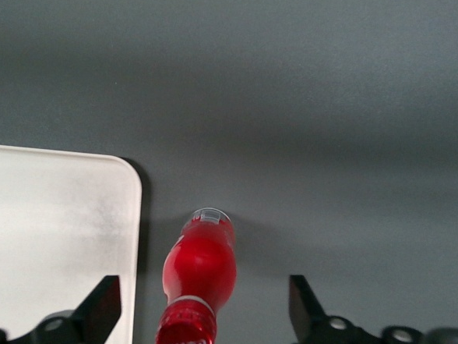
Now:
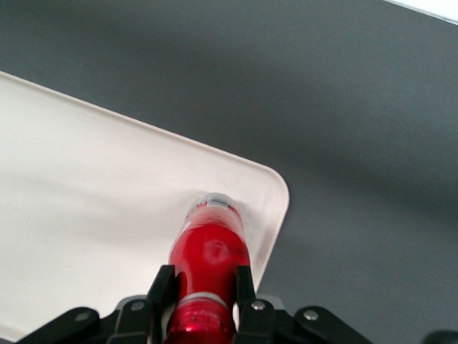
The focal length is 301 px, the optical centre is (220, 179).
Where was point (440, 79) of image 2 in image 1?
[270, 14]
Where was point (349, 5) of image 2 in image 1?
out of view
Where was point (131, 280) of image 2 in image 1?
[12, 299]
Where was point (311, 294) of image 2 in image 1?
hidden
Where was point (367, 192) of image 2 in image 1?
[223, 154]
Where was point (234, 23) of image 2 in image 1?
[35, 13]
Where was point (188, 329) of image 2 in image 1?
moved
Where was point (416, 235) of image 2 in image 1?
[287, 186]
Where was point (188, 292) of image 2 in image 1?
moved
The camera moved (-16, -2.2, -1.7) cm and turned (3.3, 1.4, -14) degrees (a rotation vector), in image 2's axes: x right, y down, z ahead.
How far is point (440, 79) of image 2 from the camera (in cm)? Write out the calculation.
Same point in image 1: (270, 14)
Lens distortion: small
Corrected for the turn = (270, 14) rotated by (-3.3, -1.4, 14) degrees = (296, 52)
Parallax in x = 296 − 440 = -144 px
Pixels from centre = 296 − 220 = 76 px
Depth = (focal length × move right − pixels from centre × move ahead) / parallax = (301 × (-16) − 76 × (-1.7)) / (-144) = (-4816 − (-129.2)) / (-144) = -4686.8 / (-144) = 32.5 cm
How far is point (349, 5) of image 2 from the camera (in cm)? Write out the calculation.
Same point in image 1: out of view, so can't triangulate
Depth ≈ 31.6 cm
